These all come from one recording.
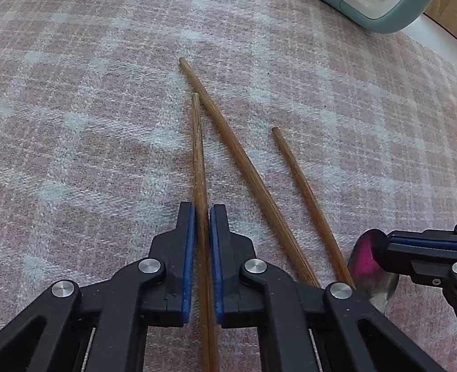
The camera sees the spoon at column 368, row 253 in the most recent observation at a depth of 13.6 cm.
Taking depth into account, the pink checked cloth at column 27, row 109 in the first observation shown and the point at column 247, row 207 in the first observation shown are 13.1 cm apart.
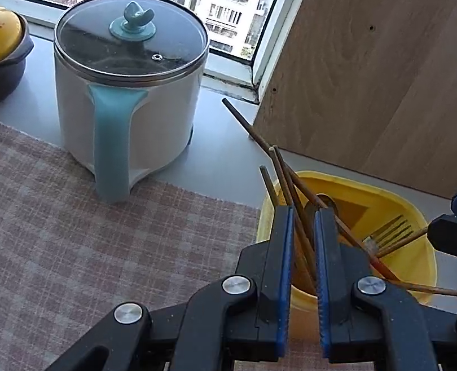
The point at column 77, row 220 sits 35.0 cm from the camera.
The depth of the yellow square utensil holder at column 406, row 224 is 28.2 cm.
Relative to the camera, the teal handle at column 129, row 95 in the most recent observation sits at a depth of 28.1 cm.
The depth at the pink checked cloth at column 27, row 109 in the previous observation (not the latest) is 12.0 cm.
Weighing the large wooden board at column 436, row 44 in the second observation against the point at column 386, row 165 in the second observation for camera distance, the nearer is the large wooden board at column 436, row 44 in the second observation.
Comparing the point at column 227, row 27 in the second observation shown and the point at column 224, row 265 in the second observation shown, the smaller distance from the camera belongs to the point at column 224, row 265 in the second observation shown.
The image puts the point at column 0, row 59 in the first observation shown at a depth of 12.1 cm.
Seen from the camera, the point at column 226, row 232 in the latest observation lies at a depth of 38.7 cm.
